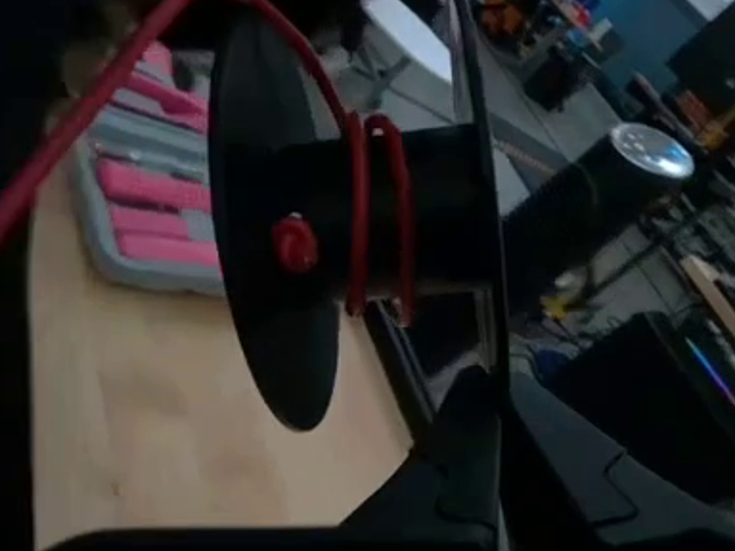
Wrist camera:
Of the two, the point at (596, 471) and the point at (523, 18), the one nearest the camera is the point at (596, 471).
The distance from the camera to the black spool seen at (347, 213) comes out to 10.9 centimeters.
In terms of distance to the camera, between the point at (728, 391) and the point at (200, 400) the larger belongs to the point at (728, 391).
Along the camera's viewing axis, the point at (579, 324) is 256.5 centimeters out.
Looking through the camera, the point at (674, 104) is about 245.7 centimeters away.
